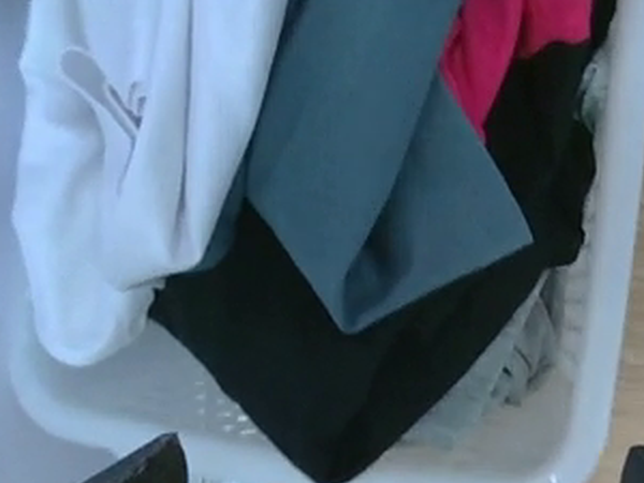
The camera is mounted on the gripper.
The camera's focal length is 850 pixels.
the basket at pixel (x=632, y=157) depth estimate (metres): 0.28
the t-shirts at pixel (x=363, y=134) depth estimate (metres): 0.28
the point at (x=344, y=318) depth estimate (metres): 0.28
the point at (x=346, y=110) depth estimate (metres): 0.28
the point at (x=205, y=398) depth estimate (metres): 0.37
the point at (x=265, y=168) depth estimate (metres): 0.30
